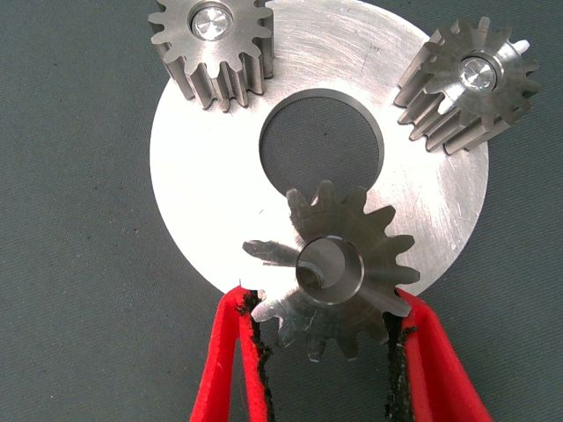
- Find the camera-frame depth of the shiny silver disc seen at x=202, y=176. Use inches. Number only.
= 5.1
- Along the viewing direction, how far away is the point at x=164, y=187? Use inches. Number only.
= 5.1
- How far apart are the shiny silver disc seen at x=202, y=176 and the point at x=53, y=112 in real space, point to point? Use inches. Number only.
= 2.8
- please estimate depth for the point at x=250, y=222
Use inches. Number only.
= 5.1
